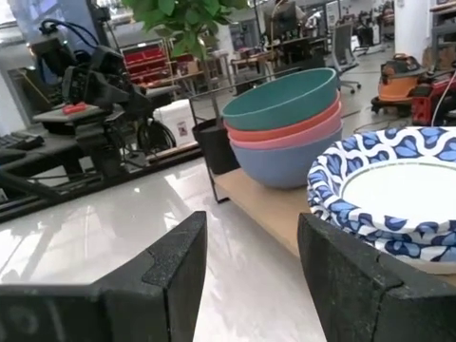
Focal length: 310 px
distance left right from fingers to the patterned white bowls at column 420, row 194?
17.7 centimetres to the right, more or less.
The pink bowl at column 301, row 138 within 52 centimetres of the fingers' ends? (yes/no)
yes
Left or right: which way must the jaws travel to line up with the blue bowl at column 283, row 163?
My answer: right.
